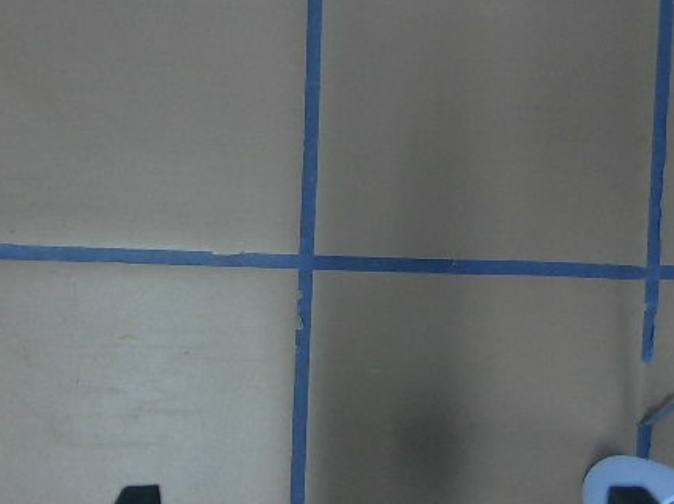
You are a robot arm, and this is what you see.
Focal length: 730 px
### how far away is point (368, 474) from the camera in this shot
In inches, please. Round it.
Its depth is about 20 in.

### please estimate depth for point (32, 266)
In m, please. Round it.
Point (32, 266) sits about 0.49 m away.

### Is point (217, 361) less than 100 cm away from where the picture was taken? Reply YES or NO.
YES.

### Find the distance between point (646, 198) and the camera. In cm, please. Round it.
Close to 51 cm.

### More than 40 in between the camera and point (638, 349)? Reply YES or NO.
NO.

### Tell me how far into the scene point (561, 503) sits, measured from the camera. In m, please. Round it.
Somewhere near 0.52 m.

